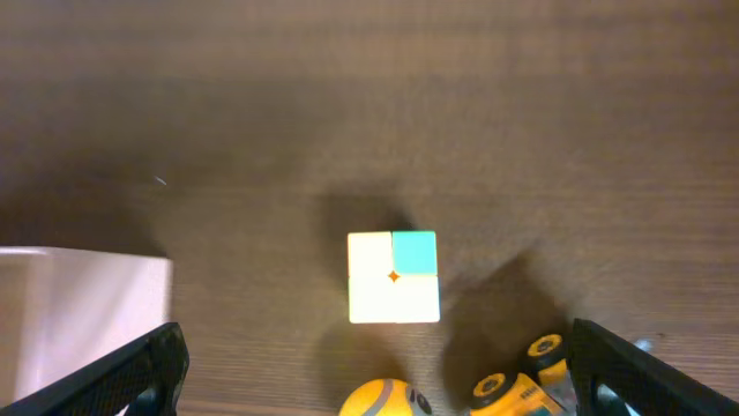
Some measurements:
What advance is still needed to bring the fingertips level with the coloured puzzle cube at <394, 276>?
0.102m
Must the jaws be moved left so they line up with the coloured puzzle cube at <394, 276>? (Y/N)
N
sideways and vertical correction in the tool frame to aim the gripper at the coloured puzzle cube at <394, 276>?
0.015m to the right, then 0.051m down
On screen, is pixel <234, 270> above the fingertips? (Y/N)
Y
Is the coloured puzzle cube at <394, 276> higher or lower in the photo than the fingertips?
higher
